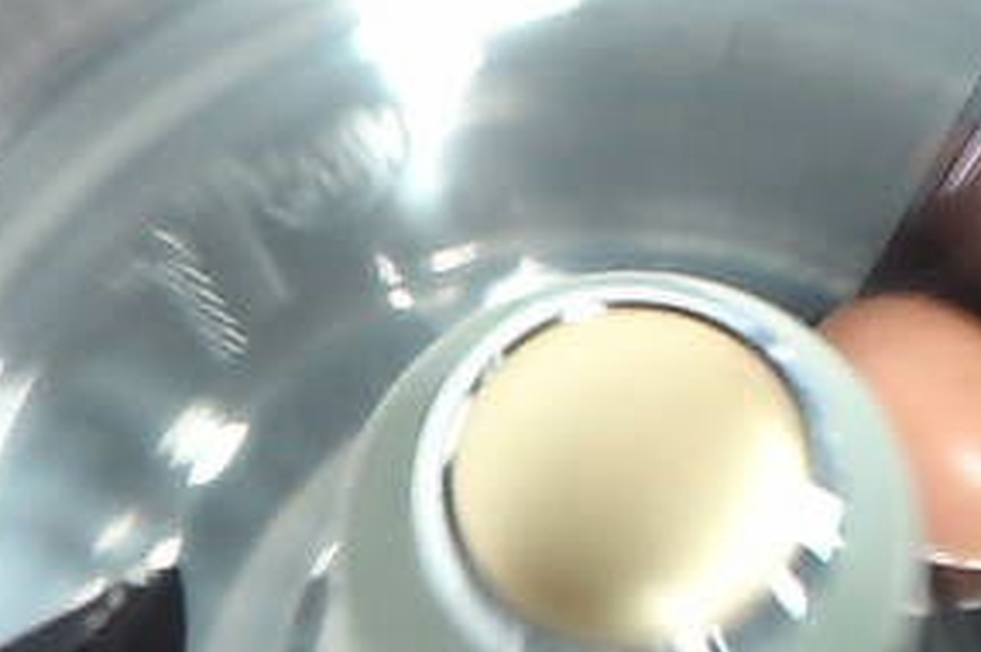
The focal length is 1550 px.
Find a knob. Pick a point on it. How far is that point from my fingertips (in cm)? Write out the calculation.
Where the fingertips would meet: at (713, 611), depth ≈ 13.3 cm
Knob: at (629, 495), depth ≈ 17.4 cm
Forward = object depth - fingertip depth = 17.4 - 13.3 = 4.1 cm
Right of the fingertips ≈ -0.9 cm
Down from the fingertips ≈ -0.5 cm
Straight-line distance = √(forward² + right² + down²) = √(4.1² + (-0.9)² + (-0.5)²) = 4.2 cm
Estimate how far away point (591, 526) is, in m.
0.173
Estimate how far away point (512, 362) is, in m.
0.177
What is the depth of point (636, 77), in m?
0.277
